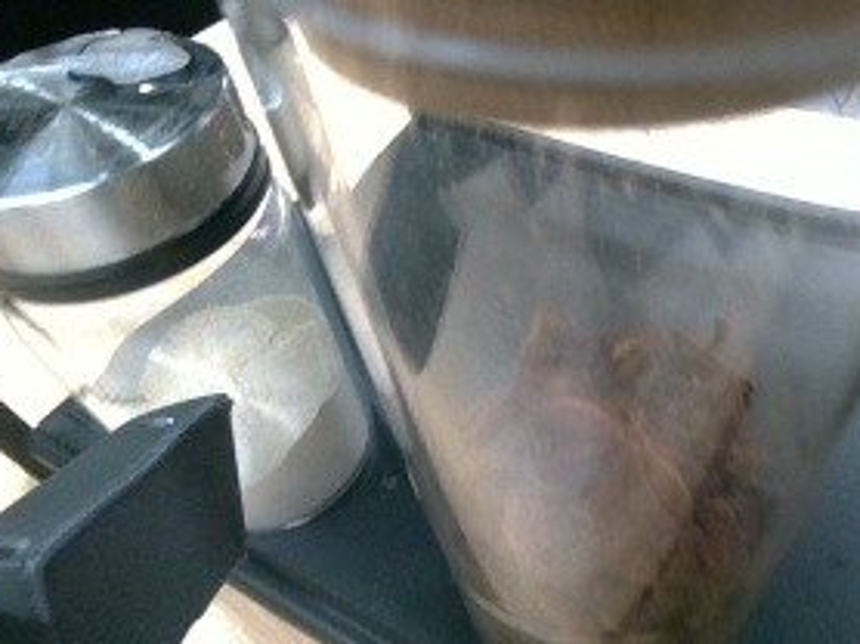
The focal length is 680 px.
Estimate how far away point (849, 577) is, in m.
0.160
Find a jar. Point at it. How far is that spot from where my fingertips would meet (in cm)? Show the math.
Where the fingertips would meet: pixel (562, 410), depth ≈ 11.2 cm
Jar: pixel (85, 162), depth ≈ 10.4 cm
Ahead = object depth − fingertip depth = 10.4 − 11.2 = -0.8 cm
Right of the fingertips ≈ -7.5 cm
Down from the fingertips ≈ -3.9 cm
Straight-line distance = √(ahead² + right² + down²) = √((-0.8)² + (-7.5)² + (-3.9)²) = 8.5 cm
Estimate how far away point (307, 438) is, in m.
0.161
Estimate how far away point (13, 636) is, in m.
0.054
